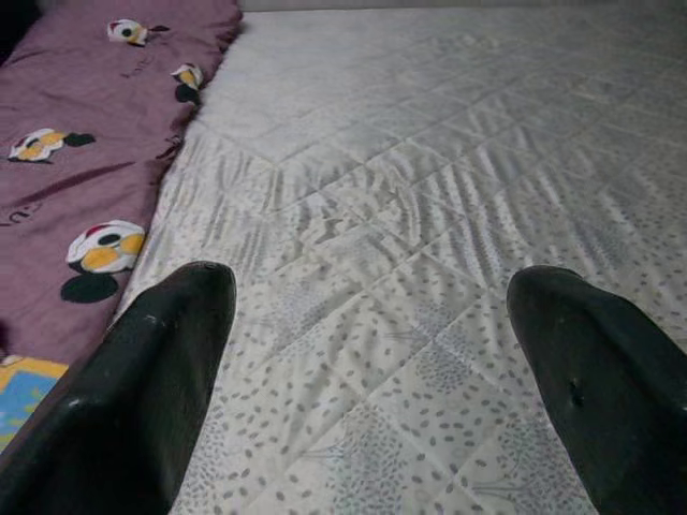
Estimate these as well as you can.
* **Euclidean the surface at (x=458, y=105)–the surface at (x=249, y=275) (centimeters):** 53.1
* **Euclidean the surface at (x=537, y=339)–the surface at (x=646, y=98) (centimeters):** 95.9
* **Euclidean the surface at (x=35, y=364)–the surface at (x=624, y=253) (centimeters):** 65.3
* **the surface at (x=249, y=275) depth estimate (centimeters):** 52.7
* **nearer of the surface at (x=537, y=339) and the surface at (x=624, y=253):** surface at (x=537, y=339)
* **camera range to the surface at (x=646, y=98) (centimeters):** 82.0
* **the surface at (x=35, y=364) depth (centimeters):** 40.8
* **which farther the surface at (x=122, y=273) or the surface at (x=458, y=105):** surface at (x=458, y=105)
